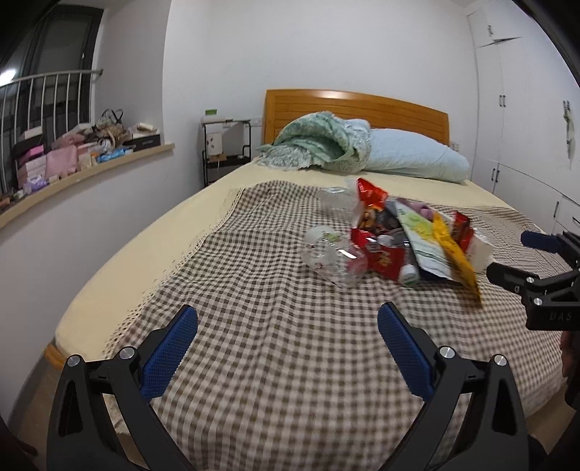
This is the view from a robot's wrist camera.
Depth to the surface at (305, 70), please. around 152 centimeters
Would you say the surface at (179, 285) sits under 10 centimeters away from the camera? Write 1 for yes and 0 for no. 0
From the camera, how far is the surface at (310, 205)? around 58 centimeters
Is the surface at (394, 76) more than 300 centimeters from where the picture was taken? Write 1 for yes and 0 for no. 0
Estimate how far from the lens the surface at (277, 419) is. around 15 centimeters
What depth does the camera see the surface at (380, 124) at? around 160 centimeters
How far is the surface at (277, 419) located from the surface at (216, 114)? around 190 centimeters
